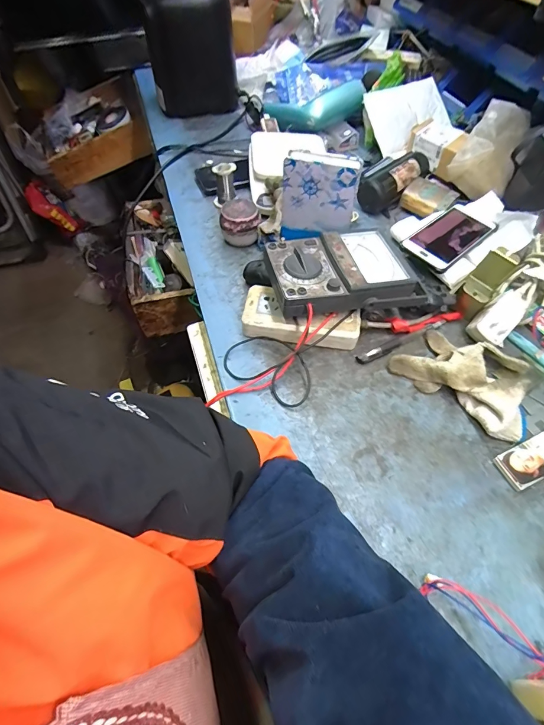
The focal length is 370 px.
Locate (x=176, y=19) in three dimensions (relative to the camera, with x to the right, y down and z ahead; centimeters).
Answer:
(-18.2, -65.6, 69.9)

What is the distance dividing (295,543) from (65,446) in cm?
14.1

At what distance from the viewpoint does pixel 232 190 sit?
65.0cm

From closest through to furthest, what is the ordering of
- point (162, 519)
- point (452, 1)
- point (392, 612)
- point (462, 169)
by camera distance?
point (392, 612) < point (162, 519) < point (462, 169) < point (452, 1)

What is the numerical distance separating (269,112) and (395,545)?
819 millimetres

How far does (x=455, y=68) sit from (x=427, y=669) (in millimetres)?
1054

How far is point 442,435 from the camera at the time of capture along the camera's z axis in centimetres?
40.9

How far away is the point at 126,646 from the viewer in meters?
0.17

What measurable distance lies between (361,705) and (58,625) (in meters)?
0.13

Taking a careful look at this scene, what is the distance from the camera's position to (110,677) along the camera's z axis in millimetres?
166

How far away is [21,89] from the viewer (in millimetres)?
1448

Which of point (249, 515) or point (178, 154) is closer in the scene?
point (249, 515)

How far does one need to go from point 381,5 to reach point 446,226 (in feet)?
2.56

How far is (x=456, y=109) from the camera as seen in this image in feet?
2.56

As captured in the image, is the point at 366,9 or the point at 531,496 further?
the point at 366,9

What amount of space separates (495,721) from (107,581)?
0.18 metres

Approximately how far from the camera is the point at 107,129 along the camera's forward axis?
1.10 metres

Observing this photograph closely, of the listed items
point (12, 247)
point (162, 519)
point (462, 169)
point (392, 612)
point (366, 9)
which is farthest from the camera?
point (12, 247)

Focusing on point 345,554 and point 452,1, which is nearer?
point 345,554

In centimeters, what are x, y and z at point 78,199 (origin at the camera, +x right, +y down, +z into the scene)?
(-91.7, -77.4, 173.8)

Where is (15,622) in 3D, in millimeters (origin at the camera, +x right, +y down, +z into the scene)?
(-96, 98, 137)

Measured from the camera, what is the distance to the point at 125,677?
0.17 m

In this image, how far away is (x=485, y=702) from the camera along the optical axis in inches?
6.15
